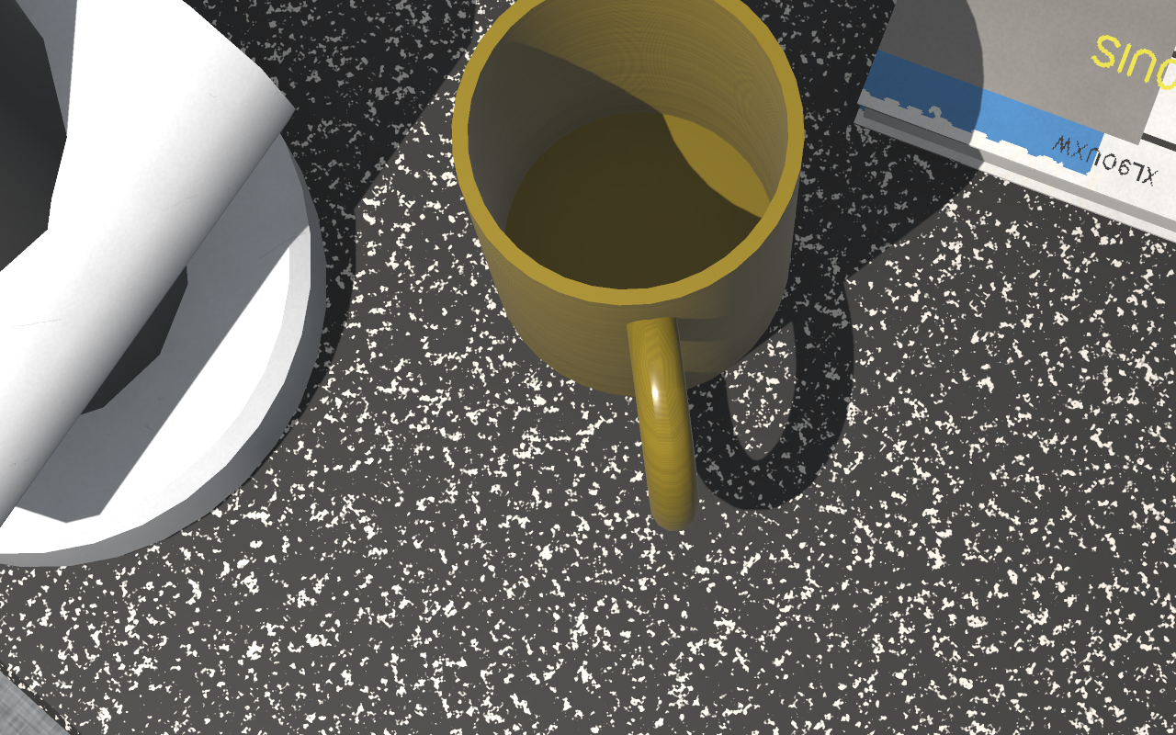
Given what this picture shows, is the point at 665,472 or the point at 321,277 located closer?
the point at 665,472

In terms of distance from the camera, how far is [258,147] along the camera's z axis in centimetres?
60.3

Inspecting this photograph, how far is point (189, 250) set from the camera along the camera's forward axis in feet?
1.975

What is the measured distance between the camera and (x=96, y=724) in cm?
69.5

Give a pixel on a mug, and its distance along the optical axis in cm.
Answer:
(634, 198), 70.5 cm

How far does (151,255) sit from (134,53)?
0.133 feet

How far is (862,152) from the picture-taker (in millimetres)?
709

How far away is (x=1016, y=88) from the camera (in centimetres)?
69.1

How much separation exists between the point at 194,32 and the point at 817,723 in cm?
21.5

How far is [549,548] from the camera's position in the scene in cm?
69.7

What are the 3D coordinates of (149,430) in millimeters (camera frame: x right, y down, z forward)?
(-92, 13, 670)

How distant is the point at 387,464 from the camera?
2.303 feet

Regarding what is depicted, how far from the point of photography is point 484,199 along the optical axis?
2.108 feet

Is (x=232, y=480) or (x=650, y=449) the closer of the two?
(x=650, y=449)

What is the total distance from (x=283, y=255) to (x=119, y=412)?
0.048m

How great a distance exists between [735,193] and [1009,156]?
61 mm

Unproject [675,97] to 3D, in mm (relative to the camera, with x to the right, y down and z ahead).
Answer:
(19, -58, 691)

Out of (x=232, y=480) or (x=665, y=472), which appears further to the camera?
(x=232, y=480)
